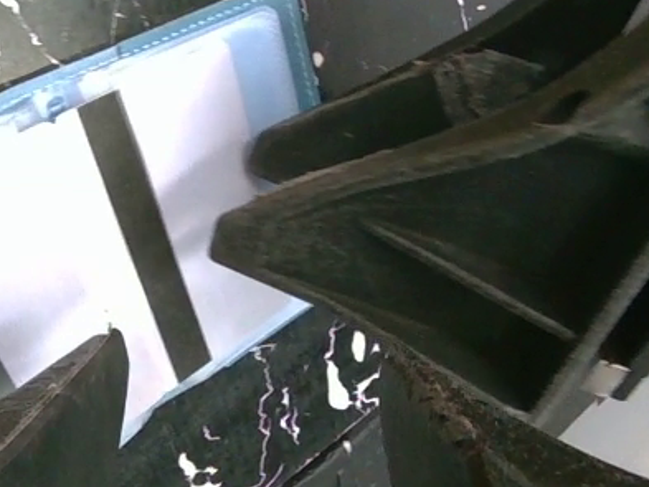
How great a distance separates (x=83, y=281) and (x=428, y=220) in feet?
0.29

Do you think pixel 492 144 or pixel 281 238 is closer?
pixel 492 144

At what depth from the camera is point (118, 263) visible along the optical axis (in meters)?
0.18

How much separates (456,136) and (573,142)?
0.071 ft

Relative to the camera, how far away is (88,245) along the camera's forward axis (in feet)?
0.57

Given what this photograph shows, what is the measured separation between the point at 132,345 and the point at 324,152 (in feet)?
0.24

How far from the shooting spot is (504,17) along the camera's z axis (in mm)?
179

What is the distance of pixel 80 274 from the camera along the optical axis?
0.17m

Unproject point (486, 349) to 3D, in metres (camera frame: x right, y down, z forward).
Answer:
(0.035, 0.023, 0.160)

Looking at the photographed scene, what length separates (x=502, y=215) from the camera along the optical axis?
0.15m

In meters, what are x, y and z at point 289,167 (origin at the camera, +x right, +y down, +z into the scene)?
(-0.010, -0.021, 0.200)

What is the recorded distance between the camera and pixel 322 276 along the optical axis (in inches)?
6.35

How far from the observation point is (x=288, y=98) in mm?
208

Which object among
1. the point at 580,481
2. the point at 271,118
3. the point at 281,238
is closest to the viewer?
the point at 580,481

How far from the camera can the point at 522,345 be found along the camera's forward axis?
0.519 ft

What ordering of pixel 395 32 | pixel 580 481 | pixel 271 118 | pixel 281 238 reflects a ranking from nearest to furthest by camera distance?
pixel 580 481 < pixel 281 238 < pixel 271 118 < pixel 395 32

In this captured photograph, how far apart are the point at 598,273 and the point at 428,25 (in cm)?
13.7

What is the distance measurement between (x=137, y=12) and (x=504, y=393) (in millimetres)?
126

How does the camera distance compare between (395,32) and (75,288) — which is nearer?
(75,288)

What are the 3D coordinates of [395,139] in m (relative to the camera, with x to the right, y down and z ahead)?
(0.018, -0.027, 0.192)

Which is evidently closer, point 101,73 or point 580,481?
point 580,481

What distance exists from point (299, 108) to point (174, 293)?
0.220 ft

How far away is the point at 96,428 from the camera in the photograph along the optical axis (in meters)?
0.12
